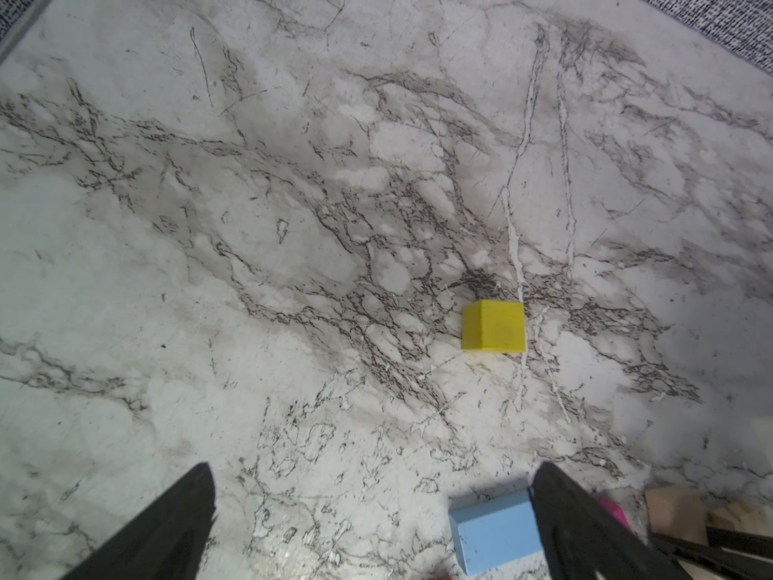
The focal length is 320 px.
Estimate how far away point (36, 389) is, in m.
0.188
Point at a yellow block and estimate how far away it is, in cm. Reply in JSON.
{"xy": [494, 321], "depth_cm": 20.4}
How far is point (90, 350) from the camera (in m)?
0.195
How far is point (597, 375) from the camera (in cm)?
24.1
